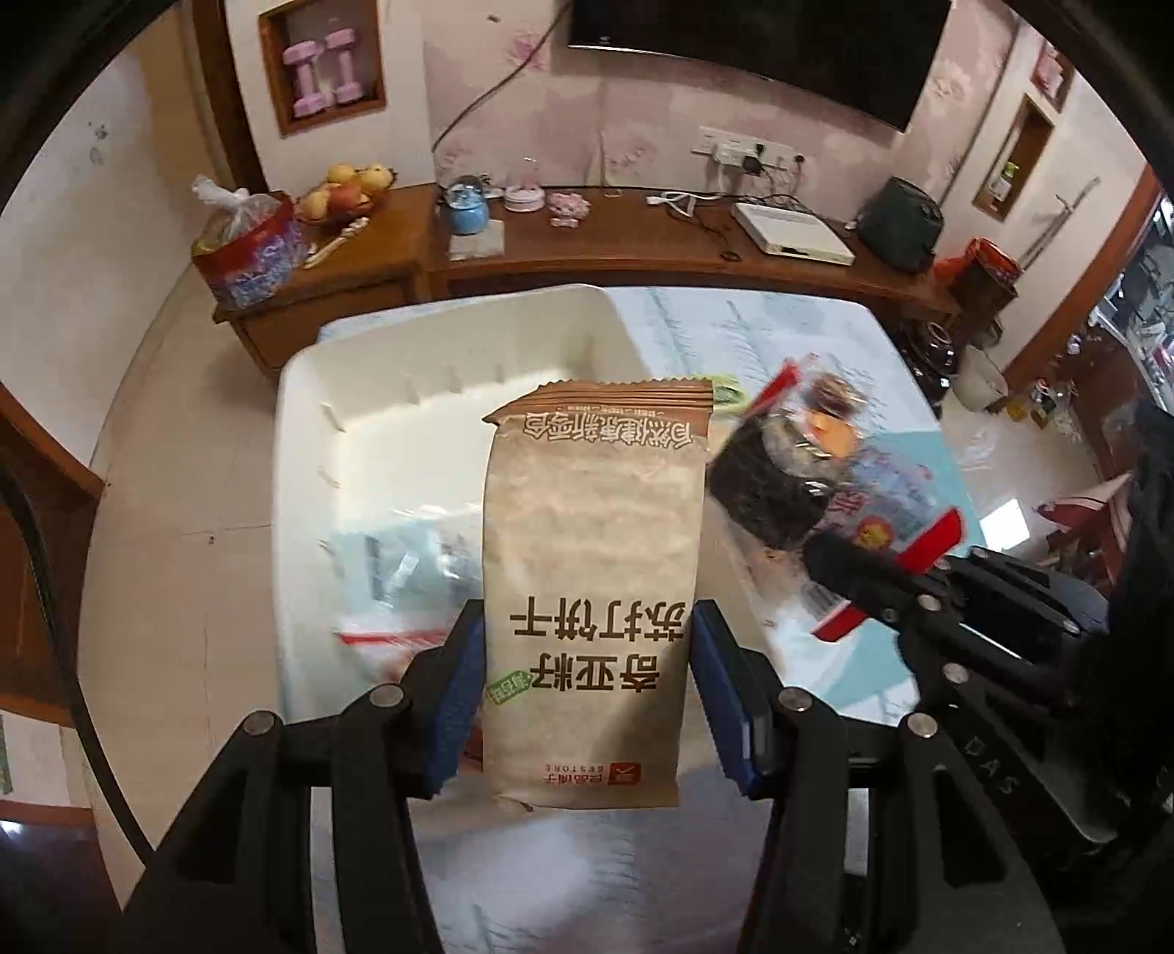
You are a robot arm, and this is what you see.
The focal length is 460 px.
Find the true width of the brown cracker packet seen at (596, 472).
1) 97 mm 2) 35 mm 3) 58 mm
3) 58 mm
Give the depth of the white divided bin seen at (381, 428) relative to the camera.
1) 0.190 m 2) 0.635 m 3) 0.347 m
3) 0.347 m
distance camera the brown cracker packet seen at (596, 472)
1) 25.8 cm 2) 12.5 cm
2) 12.5 cm
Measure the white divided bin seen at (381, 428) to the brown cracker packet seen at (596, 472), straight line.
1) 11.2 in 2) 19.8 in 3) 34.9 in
1) 11.2 in
